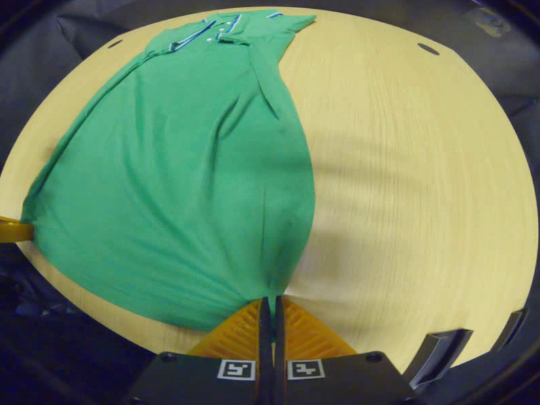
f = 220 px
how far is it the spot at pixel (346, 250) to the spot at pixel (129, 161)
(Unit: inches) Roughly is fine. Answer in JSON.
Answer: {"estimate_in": 8}
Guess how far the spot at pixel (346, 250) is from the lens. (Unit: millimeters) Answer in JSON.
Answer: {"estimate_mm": 144}
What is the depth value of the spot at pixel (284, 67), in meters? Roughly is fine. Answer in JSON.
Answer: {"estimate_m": 0.21}
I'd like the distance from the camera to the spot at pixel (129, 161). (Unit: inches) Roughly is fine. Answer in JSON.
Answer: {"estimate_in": 7}
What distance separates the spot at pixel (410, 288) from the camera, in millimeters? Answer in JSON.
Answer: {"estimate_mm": 130}
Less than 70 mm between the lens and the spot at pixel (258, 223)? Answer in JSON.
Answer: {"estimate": false}
